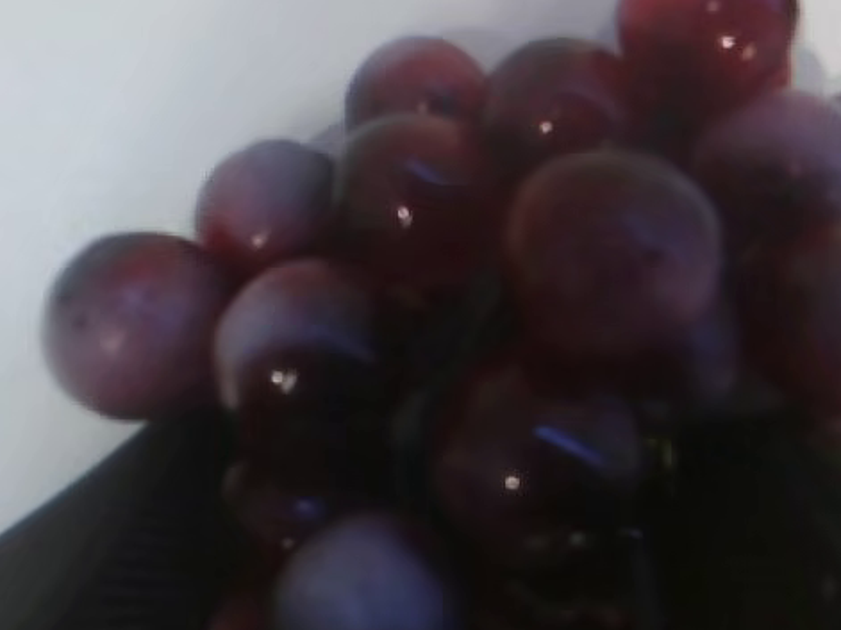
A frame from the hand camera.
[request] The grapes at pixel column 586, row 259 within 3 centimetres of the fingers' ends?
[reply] no
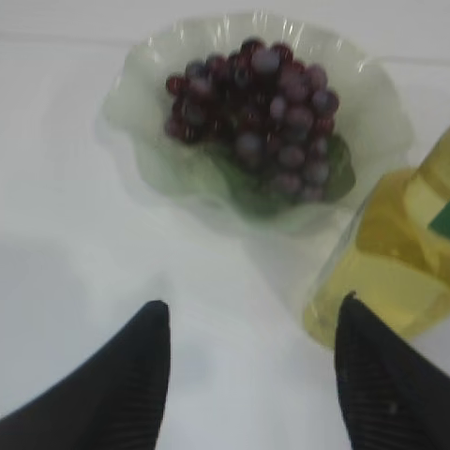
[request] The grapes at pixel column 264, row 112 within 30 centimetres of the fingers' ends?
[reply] yes
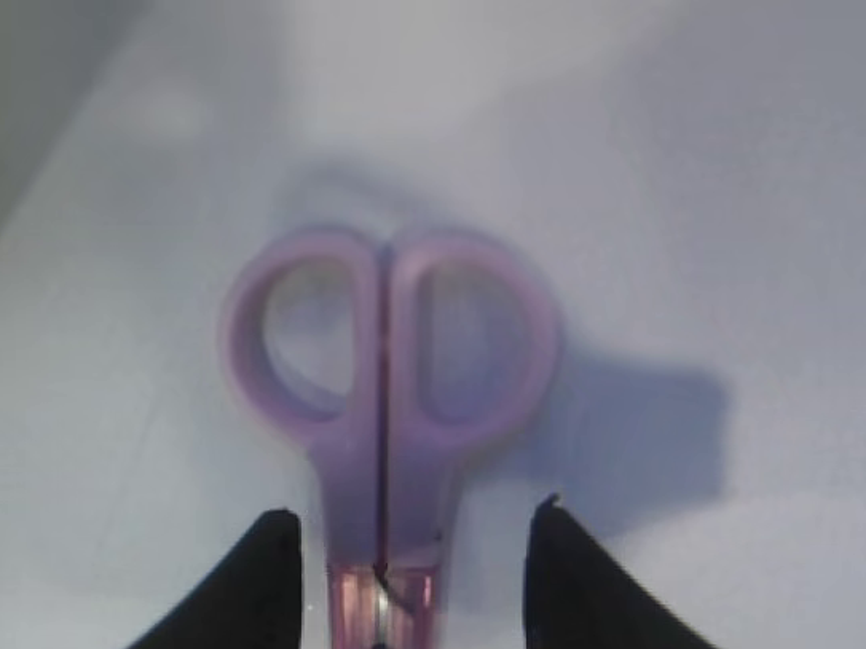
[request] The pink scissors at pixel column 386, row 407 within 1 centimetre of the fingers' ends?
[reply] no
